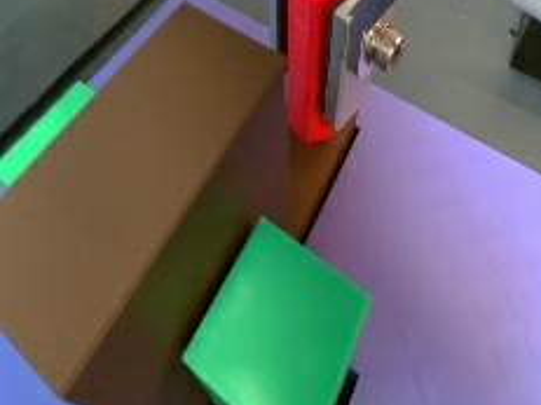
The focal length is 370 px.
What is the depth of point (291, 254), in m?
0.086
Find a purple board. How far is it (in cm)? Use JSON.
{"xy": [471, 261], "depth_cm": 14.1}
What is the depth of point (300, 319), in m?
0.079
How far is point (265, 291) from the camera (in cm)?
8.2
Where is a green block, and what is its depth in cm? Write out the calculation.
Location: (272, 347)
Endpoints: (211, 304), (342, 378)
Apparent size = √((342 - 211)² + (378 - 304)²) = 150 px
True size ≈ 3.0 cm
Distance from the camera = focal length · true size / apparent size = 370 · 3.0 / 150 = 7.4 cm
